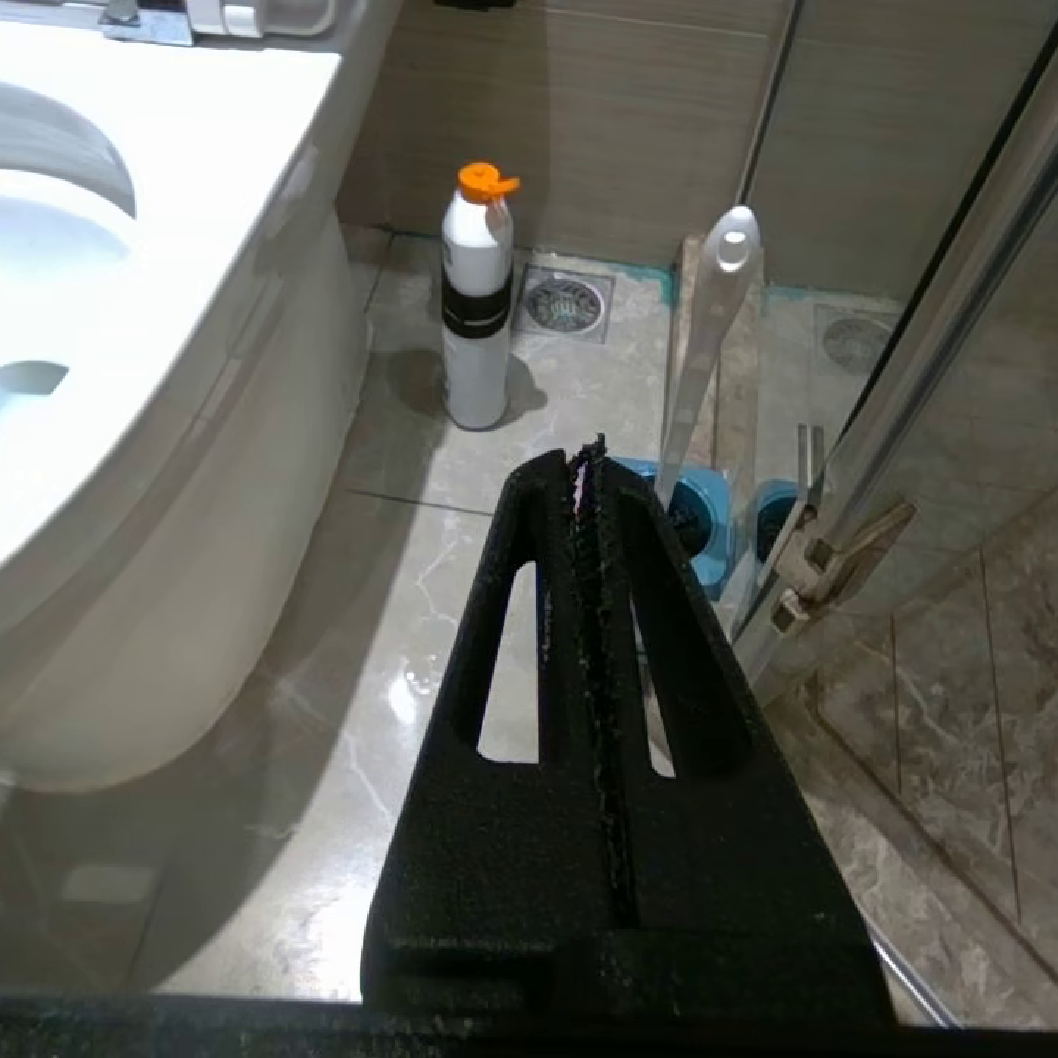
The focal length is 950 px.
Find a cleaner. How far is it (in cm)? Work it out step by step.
Pixel: (479, 225)
Edges: (440, 293), (512, 297)
Size in the image = √((512 − 440)² + (297 − 293)²) = 72 px
Actual size ≈ 6.1 cm
Depth = focal length × actual size ÷ size in the image = 950 × 6.1 ÷ 72 = 80.5 cm
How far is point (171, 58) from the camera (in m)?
0.519
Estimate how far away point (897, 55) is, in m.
0.816
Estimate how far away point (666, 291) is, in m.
1.048
